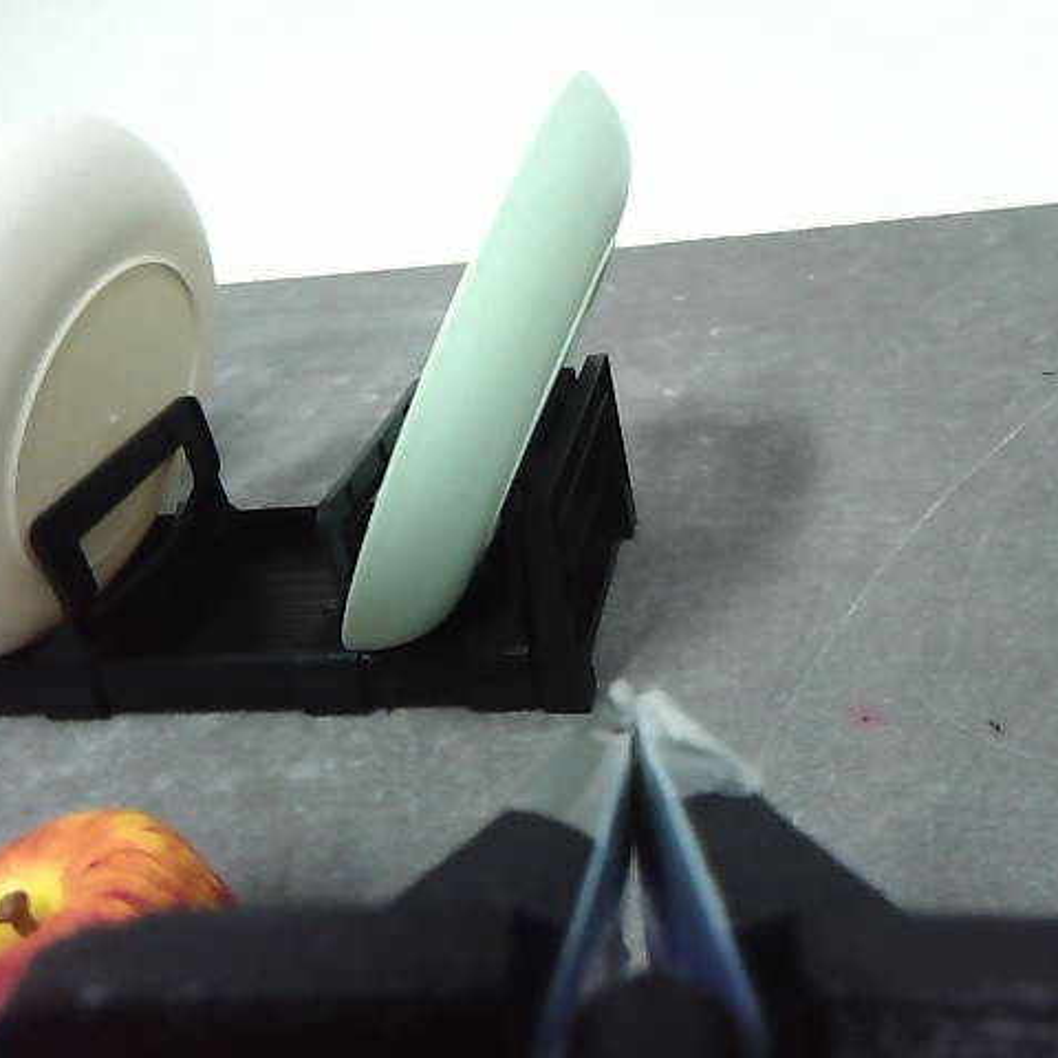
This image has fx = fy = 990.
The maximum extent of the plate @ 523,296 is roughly 6.9 in.
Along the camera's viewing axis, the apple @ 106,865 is 8.3 in out.
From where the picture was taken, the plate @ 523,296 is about 9.6 in away.
